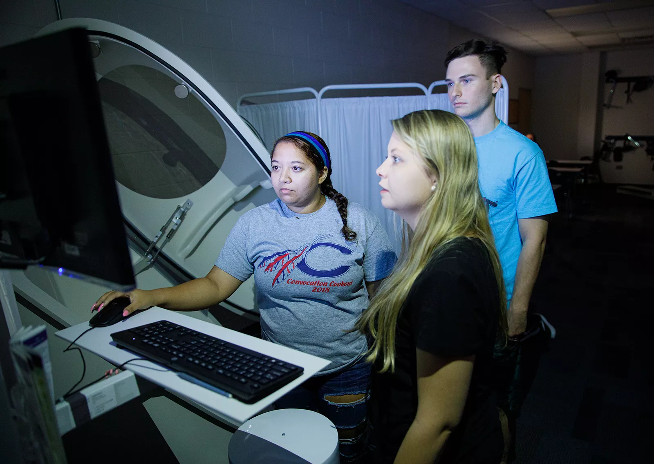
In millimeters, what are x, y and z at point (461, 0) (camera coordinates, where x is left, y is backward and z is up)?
(-1409, -4613, 2427)

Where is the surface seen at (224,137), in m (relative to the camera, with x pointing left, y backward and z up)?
(0.53, -2.29, 0.49)

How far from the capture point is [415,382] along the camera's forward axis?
94 centimetres

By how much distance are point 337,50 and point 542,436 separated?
3.13 m

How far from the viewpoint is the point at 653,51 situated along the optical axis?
28.7ft

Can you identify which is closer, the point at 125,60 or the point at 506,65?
the point at 125,60

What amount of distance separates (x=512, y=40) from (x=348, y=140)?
21.0 feet

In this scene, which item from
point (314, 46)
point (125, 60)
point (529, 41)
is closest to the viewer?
point (125, 60)

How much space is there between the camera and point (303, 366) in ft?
2.80

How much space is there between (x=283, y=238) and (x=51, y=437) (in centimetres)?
82

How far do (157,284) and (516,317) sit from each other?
153 cm

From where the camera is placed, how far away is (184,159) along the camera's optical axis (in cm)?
218

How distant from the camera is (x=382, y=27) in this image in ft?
14.2

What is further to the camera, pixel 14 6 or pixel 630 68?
pixel 630 68

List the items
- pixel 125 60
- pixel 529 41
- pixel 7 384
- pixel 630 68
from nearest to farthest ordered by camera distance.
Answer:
pixel 7 384 < pixel 125 60 < pixel 529 41 < pixel 630 68

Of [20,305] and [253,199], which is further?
[253,199]

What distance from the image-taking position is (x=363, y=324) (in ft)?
3.40

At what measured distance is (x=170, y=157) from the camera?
2150 millimetres

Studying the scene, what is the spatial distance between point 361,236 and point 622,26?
7332 mm

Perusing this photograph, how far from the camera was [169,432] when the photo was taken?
1387mm

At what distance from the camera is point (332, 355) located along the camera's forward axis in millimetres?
1354

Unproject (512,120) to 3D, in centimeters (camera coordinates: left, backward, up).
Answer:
(-374, -890, 226)

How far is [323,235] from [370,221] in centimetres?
17
